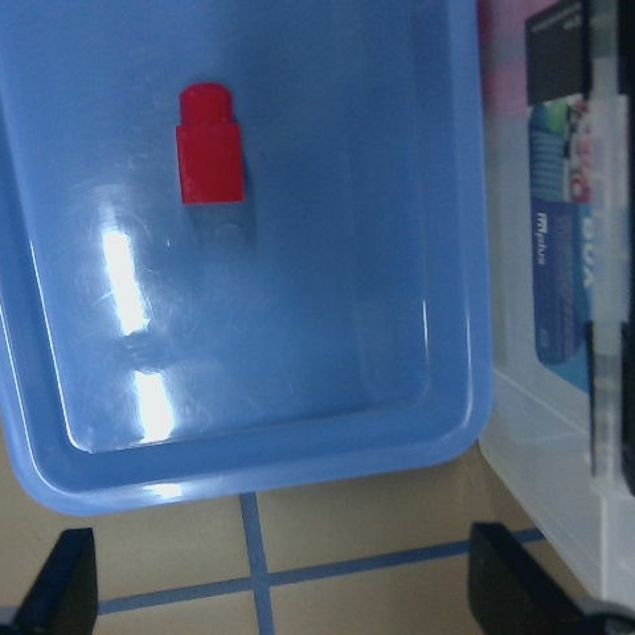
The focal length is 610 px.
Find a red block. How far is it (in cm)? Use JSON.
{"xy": [208, 131], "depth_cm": 29.4}
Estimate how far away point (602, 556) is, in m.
0.21
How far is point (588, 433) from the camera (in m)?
0.21
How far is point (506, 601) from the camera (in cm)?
12.6
